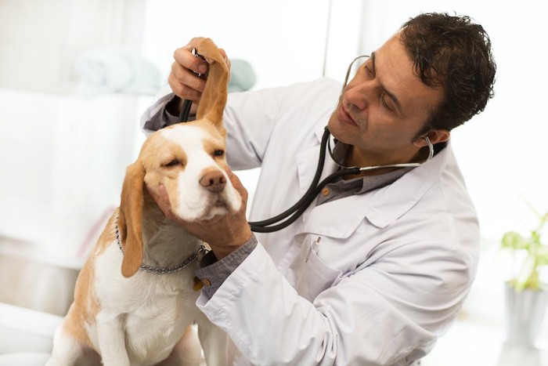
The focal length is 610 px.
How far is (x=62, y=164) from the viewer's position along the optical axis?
2420mm

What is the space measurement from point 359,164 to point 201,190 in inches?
23.0

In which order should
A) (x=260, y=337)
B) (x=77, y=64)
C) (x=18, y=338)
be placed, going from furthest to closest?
(x=77, y=64)
(x=18, y=338)
(x=260, y=337)

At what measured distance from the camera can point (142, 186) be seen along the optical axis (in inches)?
37.4

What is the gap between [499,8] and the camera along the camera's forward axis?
87.0 inches

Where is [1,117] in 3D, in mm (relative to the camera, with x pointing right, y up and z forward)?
(-1038, 250, 2316)

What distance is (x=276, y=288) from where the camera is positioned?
1.05 meters

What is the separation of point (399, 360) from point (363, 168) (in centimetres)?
40

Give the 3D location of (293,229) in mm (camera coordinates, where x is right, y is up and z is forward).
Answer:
(42, -102, 1340)

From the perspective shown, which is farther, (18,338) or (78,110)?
(78,110)

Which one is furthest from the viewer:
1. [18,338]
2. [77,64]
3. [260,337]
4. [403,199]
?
[77,64]

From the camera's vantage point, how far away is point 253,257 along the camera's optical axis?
1.02 meters

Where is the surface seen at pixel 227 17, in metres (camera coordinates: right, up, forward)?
(-0.18, 0.66, 2.42)

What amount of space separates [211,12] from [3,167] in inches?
40.0

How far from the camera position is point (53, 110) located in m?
2.32

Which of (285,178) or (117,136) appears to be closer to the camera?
(285,178)

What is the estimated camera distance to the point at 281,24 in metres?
2.37

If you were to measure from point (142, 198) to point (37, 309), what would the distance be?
1373mm

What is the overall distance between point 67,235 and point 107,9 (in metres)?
0.90

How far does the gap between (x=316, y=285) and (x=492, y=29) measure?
1413 millimetres

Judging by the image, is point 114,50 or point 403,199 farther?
point 114,50

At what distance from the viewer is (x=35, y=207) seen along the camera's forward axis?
239 cm

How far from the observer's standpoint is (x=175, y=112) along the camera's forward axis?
1277 millimetres
